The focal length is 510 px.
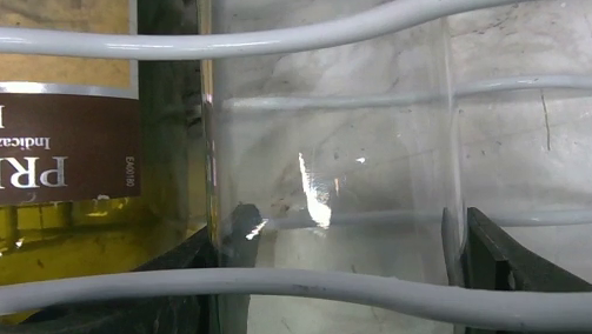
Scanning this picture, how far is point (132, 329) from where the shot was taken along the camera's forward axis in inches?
2.75

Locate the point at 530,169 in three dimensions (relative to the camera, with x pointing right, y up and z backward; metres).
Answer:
(0.076, -0.001, -0.157)

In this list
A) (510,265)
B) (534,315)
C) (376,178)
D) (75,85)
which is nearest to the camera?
(534,315)

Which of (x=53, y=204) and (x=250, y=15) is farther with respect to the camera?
(x=250, y=15)

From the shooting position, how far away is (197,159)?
0.187 metres

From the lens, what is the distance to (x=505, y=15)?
0.160 m

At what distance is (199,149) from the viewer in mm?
187

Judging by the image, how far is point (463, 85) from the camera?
166mm

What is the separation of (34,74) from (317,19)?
3.41 inches

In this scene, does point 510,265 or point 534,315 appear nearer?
point 534,315

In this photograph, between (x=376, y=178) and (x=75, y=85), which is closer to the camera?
(x=75, y=85)

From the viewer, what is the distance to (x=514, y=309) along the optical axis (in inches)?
2.82

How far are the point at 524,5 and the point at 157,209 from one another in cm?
13.3

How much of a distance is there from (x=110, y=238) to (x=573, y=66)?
0.484ft

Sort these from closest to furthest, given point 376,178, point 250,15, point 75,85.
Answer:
point 75,85 → point 376,178 → point 250,15

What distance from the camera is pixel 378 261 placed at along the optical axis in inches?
5.85

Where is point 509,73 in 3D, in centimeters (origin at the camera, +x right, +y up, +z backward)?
(7.0, 3.1, -16.0)

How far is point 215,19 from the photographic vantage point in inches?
7.23

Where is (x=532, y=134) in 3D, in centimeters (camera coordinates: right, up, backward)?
(7.7, 1.0, -15.7)

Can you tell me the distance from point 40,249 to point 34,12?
0.058 metres

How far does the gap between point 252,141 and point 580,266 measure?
0.365ft

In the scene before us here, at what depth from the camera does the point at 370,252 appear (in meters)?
0.149

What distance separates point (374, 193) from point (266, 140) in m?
0.037
